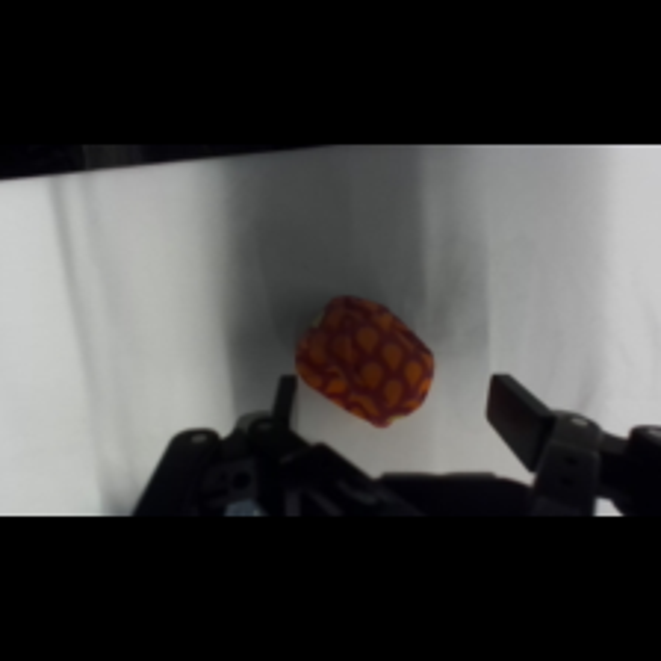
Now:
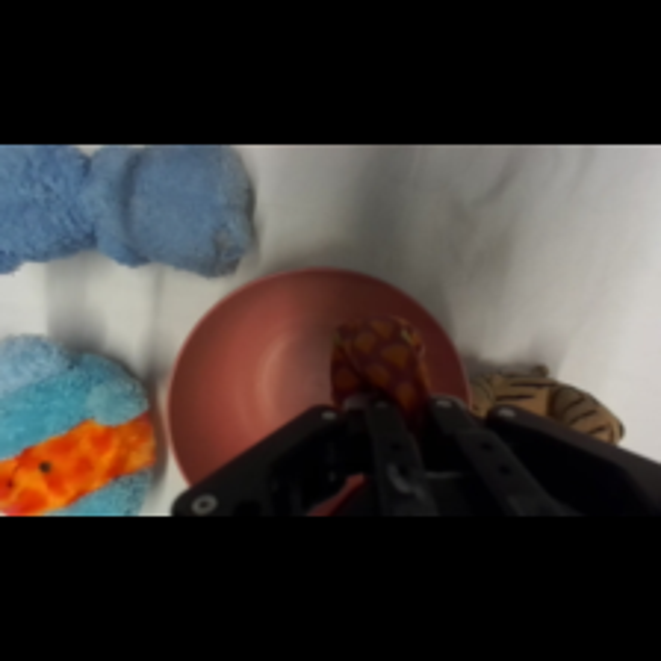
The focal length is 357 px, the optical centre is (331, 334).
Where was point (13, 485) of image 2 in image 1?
out of view
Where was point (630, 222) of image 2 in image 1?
out of view
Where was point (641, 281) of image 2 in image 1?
out of view
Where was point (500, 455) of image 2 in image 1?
on the gripper
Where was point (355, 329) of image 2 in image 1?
moved
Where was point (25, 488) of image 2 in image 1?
out of view
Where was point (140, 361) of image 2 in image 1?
out of view
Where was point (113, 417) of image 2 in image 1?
out of view
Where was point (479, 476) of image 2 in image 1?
on the gripper
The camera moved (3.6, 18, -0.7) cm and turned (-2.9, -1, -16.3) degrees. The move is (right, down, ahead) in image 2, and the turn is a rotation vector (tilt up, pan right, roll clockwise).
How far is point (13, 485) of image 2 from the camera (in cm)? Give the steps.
Match in image 1: out of view, so can't triangulate
Depth ≈ 20.5 cm
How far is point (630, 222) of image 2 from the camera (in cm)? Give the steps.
Match in image 1: out of view, so can't triangulate
Depth ≈ 24.8 cm
